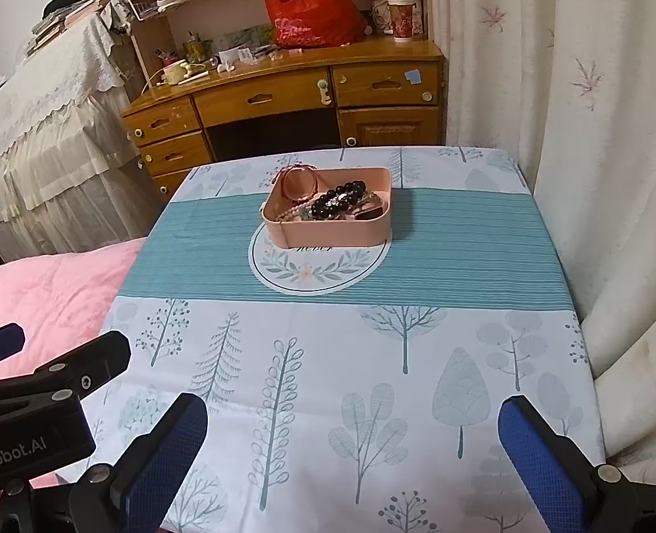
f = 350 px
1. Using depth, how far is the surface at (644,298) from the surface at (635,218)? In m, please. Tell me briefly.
The estimated distance from the surface at (635,218) to the surface at (644,298) is 0.090 meters.
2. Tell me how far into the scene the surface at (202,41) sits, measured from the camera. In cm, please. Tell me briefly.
Seen from the camera, the surface at (202,41) lies at a depth of 145.0 centimeters.
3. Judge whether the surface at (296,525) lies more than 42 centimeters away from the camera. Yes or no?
no
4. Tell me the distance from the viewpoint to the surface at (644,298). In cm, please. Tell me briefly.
Measured from the camera, the surface at (644,298) is 23.2 centimeters away.
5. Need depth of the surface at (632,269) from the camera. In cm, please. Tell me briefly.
From the lens, the surface at (632,269) is about 25.1 centimeters away.
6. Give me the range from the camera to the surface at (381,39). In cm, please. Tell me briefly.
The surface at (381,39) lies at roughly 117.3 centimeters from the camera.
